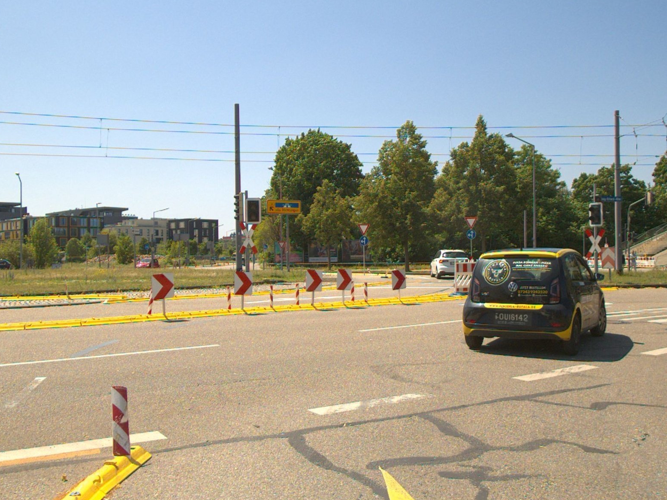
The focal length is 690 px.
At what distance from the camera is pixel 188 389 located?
755 centimetres

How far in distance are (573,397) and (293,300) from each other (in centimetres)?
1244

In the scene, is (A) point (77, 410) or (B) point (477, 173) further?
(B) point (477, 173)

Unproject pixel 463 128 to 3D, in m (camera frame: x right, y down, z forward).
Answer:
(5.93, -5.29, 31.75)

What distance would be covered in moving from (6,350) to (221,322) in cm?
449

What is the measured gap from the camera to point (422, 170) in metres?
64.3

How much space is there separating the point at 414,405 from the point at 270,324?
7015mm

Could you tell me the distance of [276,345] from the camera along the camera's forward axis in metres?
10.8

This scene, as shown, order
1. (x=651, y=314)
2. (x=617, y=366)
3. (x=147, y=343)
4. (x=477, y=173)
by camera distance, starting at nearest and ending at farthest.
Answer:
1. (x=617, y=366)
2. (x=147, y=343)
3. (x=651, y=314)
4. (x=477, y=173)

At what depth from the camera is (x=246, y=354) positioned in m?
9.87

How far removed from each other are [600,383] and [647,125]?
92.2 feet

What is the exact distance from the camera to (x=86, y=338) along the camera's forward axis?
453 inches

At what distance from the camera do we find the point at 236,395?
23.8 feet

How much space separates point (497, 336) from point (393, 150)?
57.4m

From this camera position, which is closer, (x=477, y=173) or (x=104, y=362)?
(x=104, y=362)

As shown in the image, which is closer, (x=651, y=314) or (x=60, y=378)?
(x=60, y=378)

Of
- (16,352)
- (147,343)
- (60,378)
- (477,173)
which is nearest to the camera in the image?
(60,378)

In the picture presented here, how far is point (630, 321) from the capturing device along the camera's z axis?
47.7 ft

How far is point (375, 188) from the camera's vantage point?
62.1 meters

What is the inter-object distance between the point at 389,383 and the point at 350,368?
1.05m

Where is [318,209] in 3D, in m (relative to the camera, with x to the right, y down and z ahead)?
(-1.52, -4.04, 71.71)

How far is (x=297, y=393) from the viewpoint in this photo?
735 cm

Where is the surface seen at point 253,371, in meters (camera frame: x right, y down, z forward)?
(-1.00, 1.46, 8.65)
